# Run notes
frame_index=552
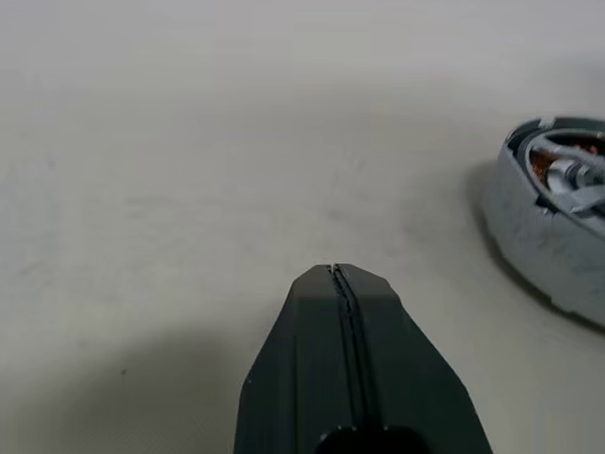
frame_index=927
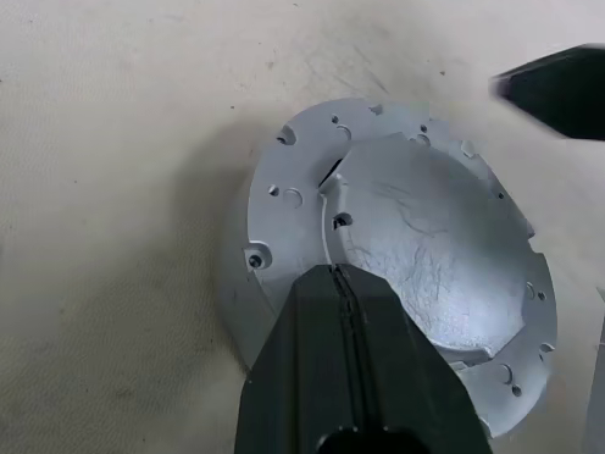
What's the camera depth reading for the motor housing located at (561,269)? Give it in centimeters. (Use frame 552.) 13.7 cm.
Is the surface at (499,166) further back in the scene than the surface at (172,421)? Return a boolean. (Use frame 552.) True
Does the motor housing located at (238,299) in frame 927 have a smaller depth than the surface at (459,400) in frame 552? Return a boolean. False
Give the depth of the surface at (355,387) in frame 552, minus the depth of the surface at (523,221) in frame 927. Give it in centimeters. -8.0 cm.
